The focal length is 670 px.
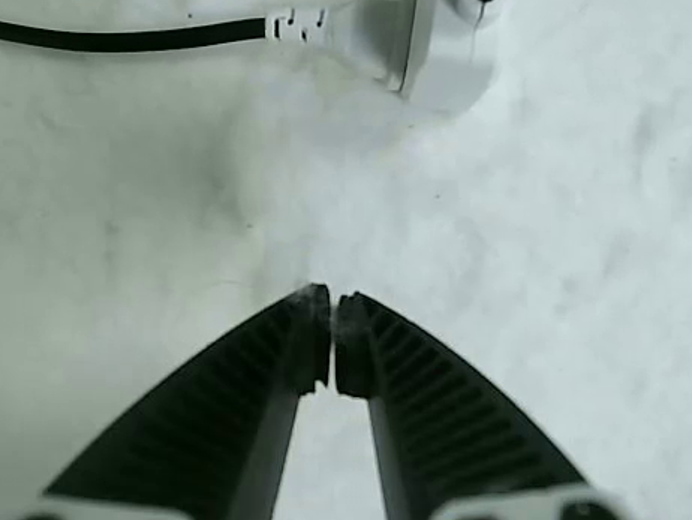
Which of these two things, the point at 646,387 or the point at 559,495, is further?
the point at 646,387

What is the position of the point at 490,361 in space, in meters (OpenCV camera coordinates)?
(0.040, 0.028, 0.188)

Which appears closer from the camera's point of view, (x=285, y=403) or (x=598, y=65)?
(x=285, y=403)

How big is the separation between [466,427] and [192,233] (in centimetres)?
11.1

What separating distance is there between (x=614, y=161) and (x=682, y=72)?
32 mm

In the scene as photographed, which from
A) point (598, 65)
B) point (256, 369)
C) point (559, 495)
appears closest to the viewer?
point (559, 495)

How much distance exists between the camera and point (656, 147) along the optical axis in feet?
0.608

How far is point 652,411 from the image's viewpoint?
187mm

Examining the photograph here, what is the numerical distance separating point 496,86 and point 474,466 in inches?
4.87

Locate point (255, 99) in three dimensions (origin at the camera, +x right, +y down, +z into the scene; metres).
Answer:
(-0.025, -0.044, 0.186)

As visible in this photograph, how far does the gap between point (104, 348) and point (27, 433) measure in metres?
0.030

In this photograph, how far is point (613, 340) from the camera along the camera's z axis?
187 millimetres

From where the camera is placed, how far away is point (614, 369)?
7.37 inches

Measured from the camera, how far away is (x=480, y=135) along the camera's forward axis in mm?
186

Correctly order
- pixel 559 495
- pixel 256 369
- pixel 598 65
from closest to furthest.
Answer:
pixel 559 495, pixel 256 369, pixel 598 65

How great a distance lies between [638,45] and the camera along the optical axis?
7.26 inches

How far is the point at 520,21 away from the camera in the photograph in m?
0.185

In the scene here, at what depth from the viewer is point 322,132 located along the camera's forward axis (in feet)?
0.610

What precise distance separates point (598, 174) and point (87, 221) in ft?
0.464

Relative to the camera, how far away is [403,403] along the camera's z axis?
10.5cm

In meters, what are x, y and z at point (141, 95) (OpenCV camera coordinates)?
(-0.056, -0.045, 0.186)

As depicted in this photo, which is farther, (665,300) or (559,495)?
(665,300)

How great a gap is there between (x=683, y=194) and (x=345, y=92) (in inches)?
3.90
